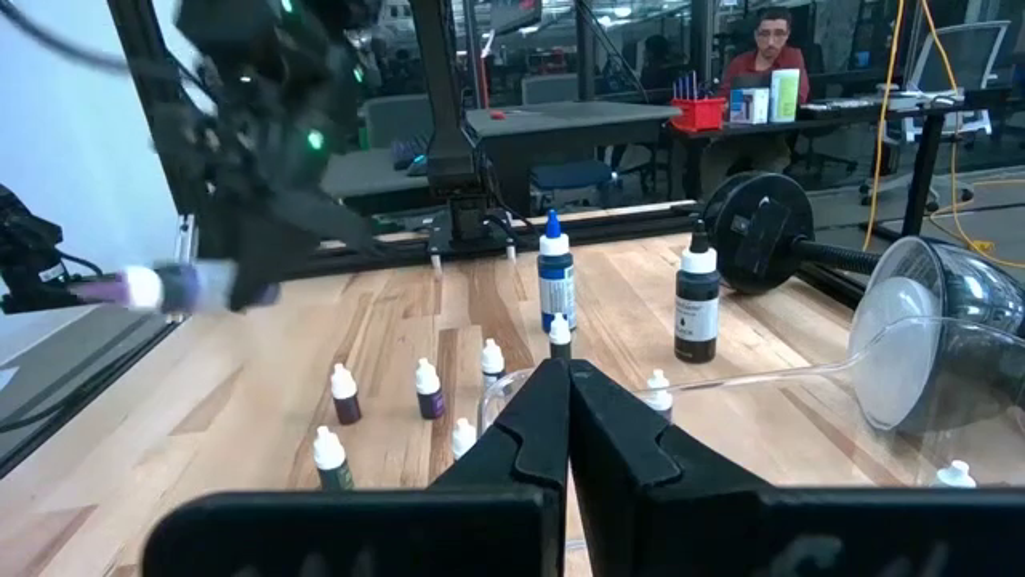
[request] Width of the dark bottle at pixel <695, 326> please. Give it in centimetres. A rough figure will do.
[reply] Approx. 3 cm
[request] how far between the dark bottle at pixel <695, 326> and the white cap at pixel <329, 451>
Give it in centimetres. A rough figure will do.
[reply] Approx. 29 cm
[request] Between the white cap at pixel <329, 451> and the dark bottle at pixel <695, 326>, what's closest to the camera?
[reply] The white cap
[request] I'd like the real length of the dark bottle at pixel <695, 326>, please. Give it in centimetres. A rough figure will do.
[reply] Approx. 12 cm
